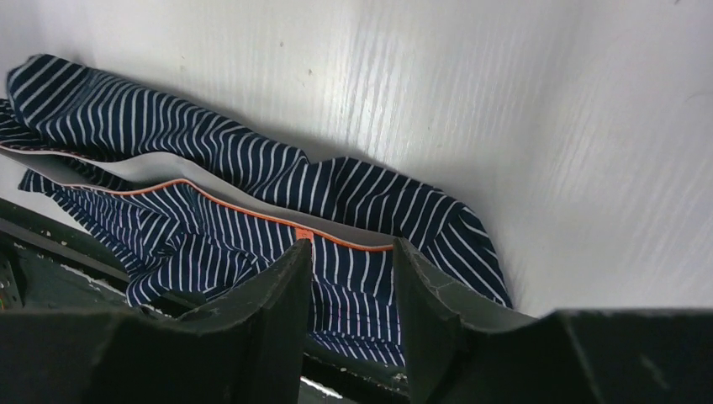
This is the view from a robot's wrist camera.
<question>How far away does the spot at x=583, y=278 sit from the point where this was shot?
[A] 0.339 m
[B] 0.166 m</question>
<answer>[B] 0.166 m</answer>
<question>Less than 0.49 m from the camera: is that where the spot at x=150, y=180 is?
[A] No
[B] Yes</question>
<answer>[B] Yes</answer>
